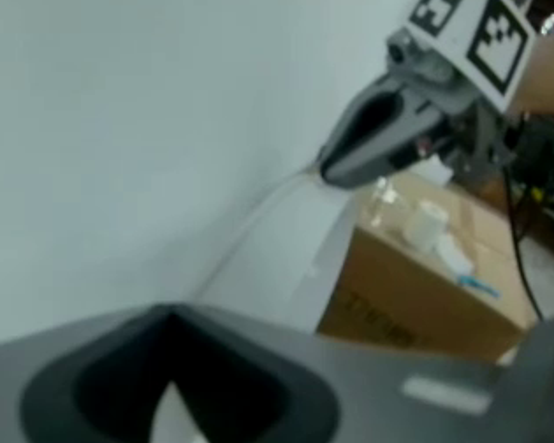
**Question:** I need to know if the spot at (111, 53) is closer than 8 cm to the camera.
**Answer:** no

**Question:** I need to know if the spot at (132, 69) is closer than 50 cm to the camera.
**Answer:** yes

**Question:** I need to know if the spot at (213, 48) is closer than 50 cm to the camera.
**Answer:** yes

